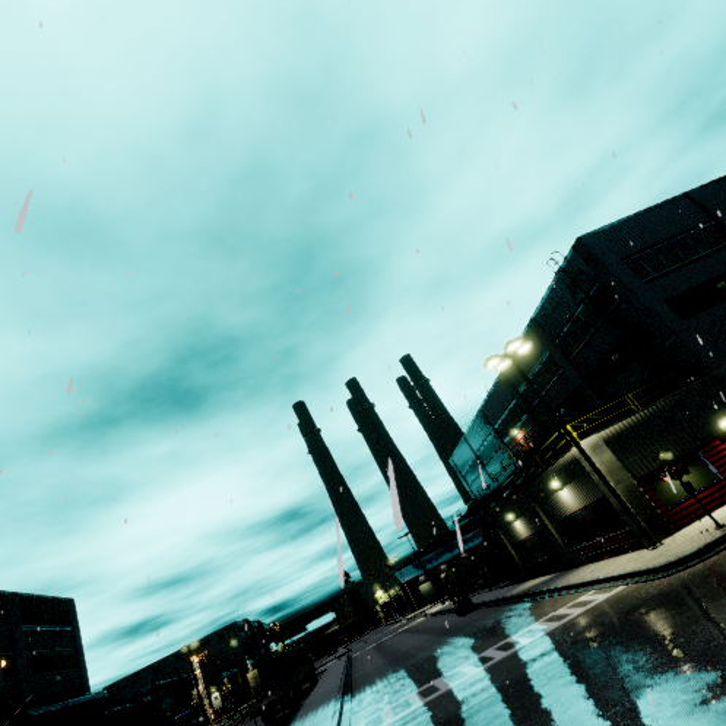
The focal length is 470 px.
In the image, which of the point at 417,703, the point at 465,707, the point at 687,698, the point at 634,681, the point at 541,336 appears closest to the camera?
the point at 687,698

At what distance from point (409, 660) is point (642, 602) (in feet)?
56.2

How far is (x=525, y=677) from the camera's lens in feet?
38.8

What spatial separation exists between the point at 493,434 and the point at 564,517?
22416mm

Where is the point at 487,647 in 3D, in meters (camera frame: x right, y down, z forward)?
(4.74, 11.10, 18.21)

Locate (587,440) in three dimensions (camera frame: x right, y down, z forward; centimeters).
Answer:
(1015, 361, 2213)

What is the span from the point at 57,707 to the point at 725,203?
53078 millimetres

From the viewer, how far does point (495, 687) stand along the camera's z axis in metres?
12.2

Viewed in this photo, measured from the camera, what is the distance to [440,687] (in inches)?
611

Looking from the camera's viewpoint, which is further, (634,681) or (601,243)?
(601,243)

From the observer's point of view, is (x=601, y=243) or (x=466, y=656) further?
(x=601, y=243)

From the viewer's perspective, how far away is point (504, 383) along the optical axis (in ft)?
139

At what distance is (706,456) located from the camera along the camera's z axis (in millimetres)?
22126

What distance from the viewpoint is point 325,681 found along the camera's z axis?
38.4 m

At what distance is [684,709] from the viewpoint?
659cm

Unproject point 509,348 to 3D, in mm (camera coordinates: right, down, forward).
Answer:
(6758, -609, 22650)

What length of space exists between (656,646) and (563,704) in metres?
2.25

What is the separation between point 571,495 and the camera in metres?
24.8

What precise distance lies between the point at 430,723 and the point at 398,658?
21209 millimetres

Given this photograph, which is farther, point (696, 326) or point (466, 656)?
point (696, 326)

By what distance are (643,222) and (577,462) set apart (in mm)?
15741

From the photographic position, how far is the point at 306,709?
26.0 meters

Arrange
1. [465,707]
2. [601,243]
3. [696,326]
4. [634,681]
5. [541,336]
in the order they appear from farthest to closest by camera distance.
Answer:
[541,336] > [601,243] > [696,326] > [465,707] > [634,681]
